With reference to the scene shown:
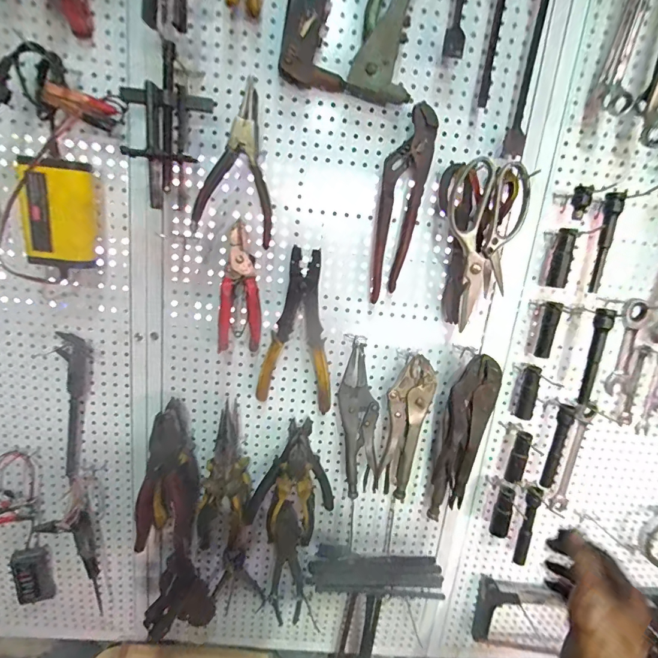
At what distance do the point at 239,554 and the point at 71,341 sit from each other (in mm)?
422

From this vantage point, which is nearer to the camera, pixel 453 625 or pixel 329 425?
pixel 329 425

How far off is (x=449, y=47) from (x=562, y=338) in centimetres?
41.9

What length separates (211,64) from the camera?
1.561 feet

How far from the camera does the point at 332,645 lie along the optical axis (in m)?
0.712

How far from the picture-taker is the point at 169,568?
653mm

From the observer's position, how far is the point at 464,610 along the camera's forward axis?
2.318 ft

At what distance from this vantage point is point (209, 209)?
518 mm

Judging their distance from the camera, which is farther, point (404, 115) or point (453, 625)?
point (453, 625)

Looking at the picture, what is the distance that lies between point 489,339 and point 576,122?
11.94 inches

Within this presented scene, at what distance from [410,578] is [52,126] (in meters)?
0.771

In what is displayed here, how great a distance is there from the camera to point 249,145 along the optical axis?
1.413 feet

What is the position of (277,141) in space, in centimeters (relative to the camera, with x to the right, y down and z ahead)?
(-6.6, -23.9, 49.8)

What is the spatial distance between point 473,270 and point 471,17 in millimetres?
304

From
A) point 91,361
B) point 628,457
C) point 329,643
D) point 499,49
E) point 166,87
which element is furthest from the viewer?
point 329,643

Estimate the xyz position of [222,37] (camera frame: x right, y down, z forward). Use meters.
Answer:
(-0.126, -0.346, 0.466)

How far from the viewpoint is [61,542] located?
25.14 inches

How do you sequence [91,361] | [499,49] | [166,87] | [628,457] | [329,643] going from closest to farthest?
[166,87]
[499,49]
[91,361]
[628,457]
[329,643]

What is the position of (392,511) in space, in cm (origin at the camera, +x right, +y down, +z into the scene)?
(10.4, 30.1, 64.6)

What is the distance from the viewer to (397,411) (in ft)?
1.762

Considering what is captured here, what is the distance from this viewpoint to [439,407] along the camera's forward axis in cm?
59.8

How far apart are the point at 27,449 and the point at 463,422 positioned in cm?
64.9

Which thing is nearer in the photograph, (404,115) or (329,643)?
(404,115)
